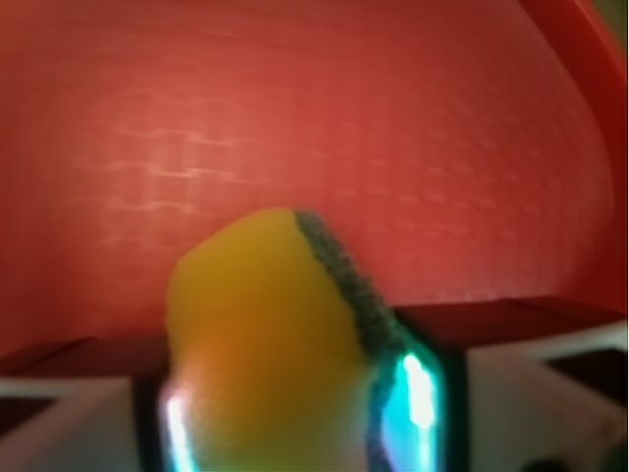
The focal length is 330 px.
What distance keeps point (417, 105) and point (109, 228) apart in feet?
0.282

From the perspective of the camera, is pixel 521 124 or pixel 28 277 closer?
pixel 28 277

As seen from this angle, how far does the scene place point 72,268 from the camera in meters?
0.072

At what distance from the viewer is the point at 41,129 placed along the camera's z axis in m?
0.069

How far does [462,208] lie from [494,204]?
0.011 metres

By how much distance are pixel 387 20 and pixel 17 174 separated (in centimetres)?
10.1

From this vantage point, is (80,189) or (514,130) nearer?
(80,189)

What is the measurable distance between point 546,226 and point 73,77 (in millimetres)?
138

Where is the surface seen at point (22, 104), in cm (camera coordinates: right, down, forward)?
(-6.4, -3.1, 6.8)

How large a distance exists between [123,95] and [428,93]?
3.15 inches

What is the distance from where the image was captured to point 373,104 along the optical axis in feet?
0.283

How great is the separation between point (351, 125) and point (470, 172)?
1.50 inches

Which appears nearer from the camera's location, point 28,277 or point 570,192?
point 28,277

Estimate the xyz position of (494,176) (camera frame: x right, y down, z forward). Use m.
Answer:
(0.058, -0.019, 0.094)

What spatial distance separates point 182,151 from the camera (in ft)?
0.252

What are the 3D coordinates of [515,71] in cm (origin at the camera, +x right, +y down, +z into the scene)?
(6.7, -5.2, 9.4)

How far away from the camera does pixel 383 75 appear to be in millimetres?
87

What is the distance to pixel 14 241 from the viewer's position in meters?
0.069

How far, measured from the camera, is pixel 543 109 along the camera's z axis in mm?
97

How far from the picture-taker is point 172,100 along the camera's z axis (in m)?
0.076

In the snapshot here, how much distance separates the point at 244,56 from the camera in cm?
7.9
